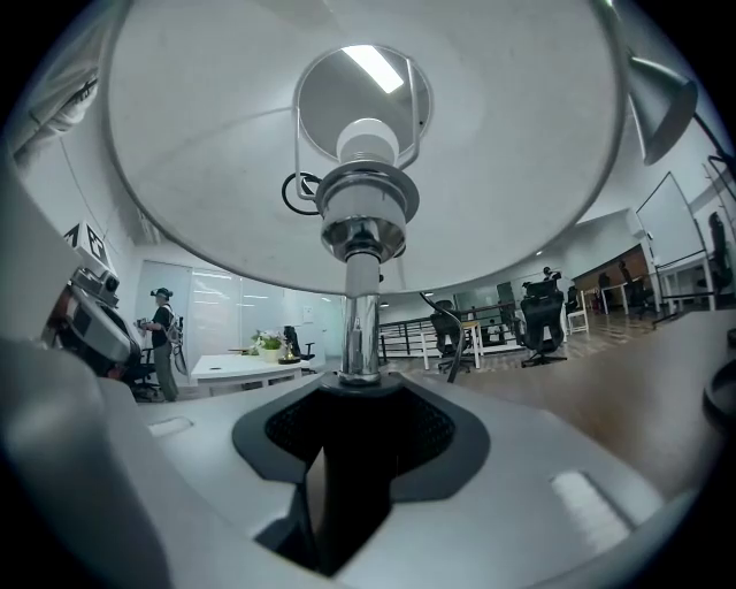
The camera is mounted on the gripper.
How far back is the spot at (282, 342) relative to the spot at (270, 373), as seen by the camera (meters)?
0.211 m.

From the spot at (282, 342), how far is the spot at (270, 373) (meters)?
0.235 m.

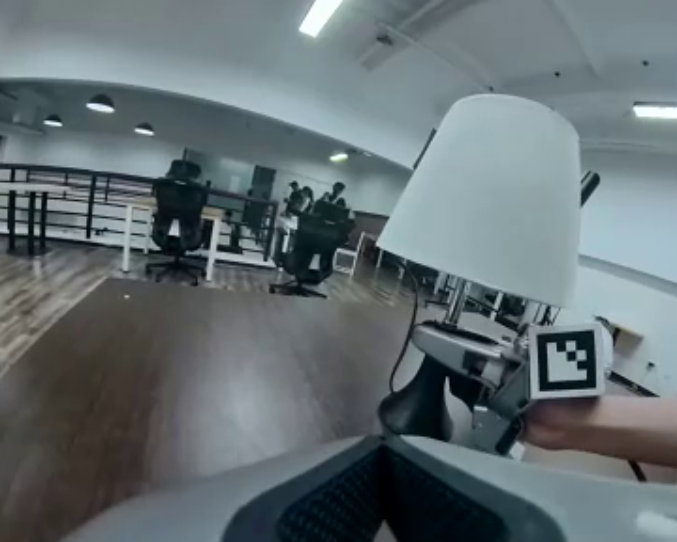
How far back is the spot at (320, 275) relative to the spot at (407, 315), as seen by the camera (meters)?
1.974 m.

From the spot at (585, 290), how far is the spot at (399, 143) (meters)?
3.616 m.

